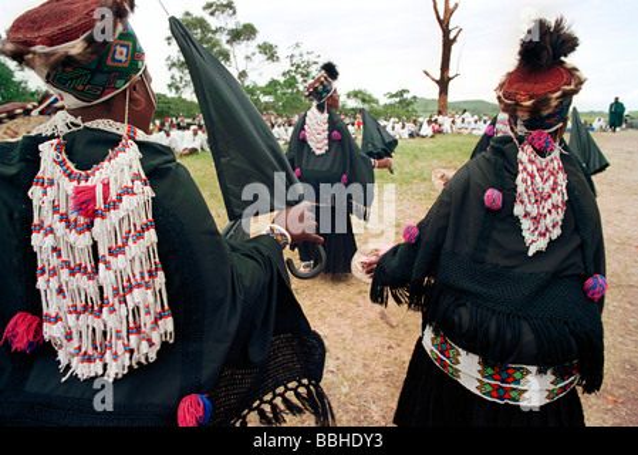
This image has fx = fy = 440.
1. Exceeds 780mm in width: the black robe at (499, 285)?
no
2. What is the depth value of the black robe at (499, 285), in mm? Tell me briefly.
Somewhere near 1114mm.
